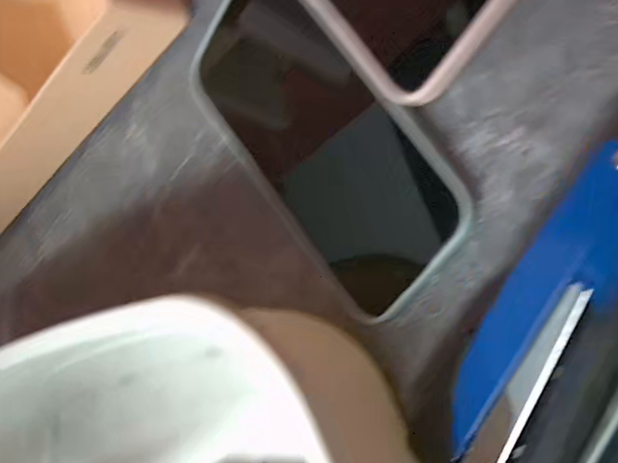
> Which object lies further away from the lens, the spot at 347,48 or the spot at 498,423?
spot at 347,48
> Depth to the spot at 367,353, please. (Unit: cm) Just the number.
28.6
> Please determine whether the spot at 179,244 is closer to the camera than the spot at 456,63.
No.
> The spot at 540,0 vs the spot at 181,435, which is nearer the lens?
spot at 540,0
